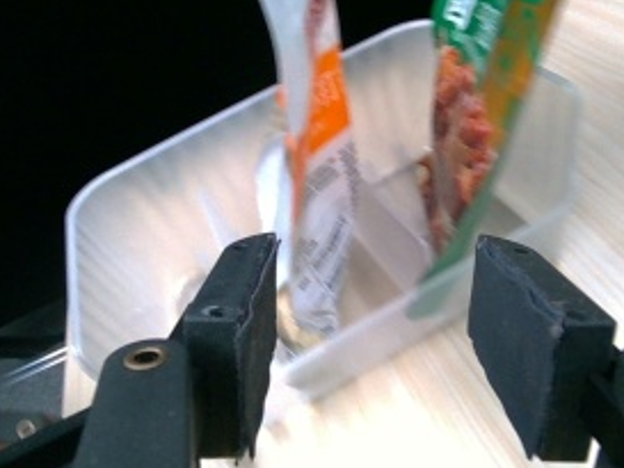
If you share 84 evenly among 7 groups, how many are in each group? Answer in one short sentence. Each group gets 12.
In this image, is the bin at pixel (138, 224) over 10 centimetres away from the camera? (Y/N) Y
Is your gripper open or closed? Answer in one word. Open
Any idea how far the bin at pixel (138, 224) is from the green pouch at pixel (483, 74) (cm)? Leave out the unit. 20.7
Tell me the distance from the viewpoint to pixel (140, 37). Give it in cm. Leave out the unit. 86.5
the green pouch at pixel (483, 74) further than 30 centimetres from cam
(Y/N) N
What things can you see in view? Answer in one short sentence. I can see a translucent plastic bin holding a green packet and an orange and white packet, on a light wooden surface, with my black gripper fingers in front.
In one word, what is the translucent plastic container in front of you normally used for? Storage
